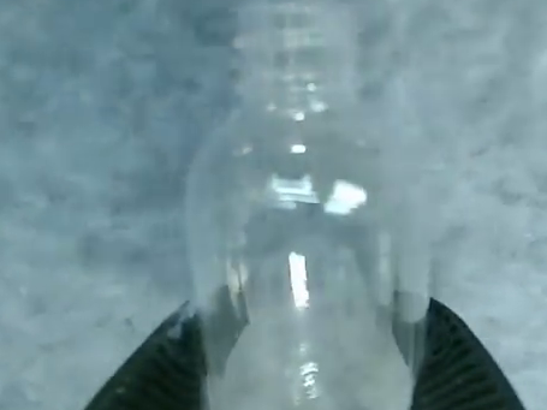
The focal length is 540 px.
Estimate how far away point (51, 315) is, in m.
0.124
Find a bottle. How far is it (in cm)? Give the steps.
Pixel: (309, 260)
Edge pixels: (189, 251), (422, 237)
Apparent size = √((422 - 189)² + (251 - 237)²) = 233 px
Real size ≈ 4.9 cm
Distance = focal length × real size / apparent size = 540 × 4.9 / 233 = 11.4 cm
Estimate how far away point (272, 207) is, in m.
0.106
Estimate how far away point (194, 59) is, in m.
0.102
